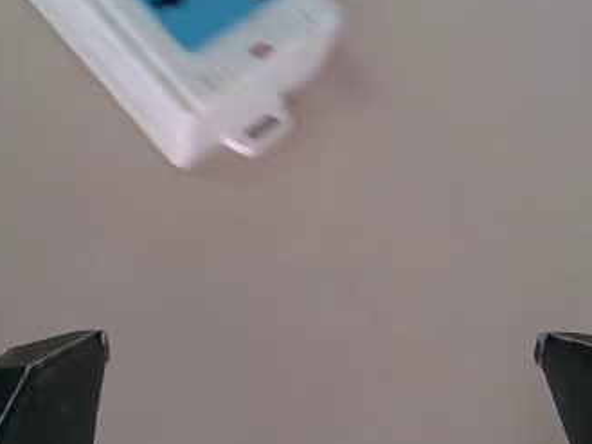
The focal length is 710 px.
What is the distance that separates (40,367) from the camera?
7.6 centimetres

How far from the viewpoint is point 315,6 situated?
8.24 inches

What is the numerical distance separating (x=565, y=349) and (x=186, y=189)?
0.466ft

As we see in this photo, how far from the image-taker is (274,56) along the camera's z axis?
201mm

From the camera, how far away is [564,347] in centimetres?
9.7

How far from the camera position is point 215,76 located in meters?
0.193

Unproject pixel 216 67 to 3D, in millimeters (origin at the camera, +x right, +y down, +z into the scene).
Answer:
(-21, -41, 194)

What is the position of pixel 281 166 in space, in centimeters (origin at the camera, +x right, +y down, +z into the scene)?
(-0.5, -1.7, 22.9)

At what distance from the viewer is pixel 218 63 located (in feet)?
0.638

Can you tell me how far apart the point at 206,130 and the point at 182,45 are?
0.077ft

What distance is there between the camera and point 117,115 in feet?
0.720

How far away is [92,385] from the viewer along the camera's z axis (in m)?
0.096

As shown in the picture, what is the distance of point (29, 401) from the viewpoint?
71mm

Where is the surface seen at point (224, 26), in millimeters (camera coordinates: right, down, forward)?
(-20, -53, 198)
